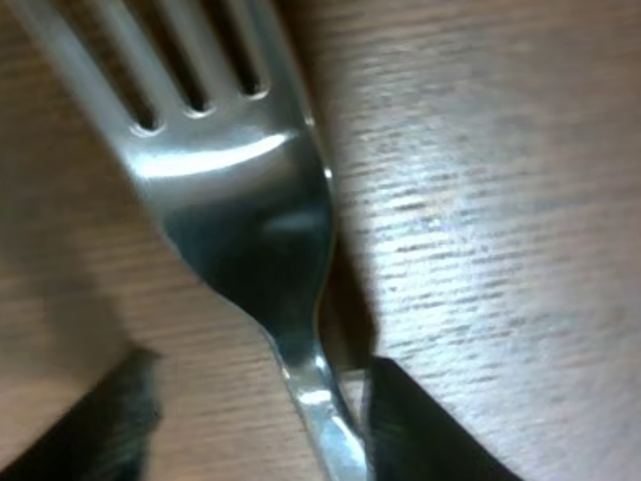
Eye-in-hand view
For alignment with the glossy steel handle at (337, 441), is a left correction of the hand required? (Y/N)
N.
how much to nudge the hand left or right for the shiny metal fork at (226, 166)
0.3 cm left.
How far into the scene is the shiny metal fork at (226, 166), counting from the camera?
7.2 cm.
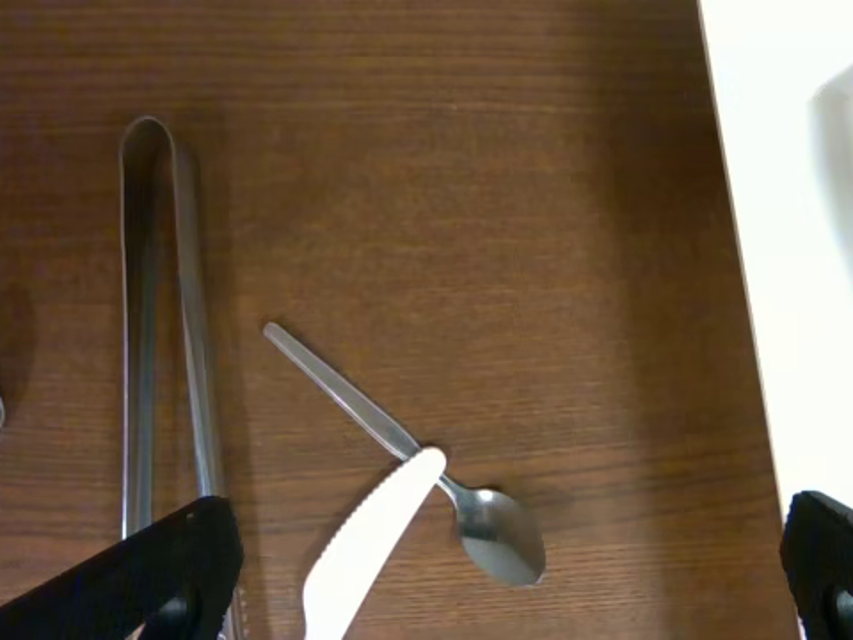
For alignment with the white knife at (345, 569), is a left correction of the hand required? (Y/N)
Y.
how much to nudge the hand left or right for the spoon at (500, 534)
0.5 cm left.
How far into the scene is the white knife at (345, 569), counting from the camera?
21.7 cm.
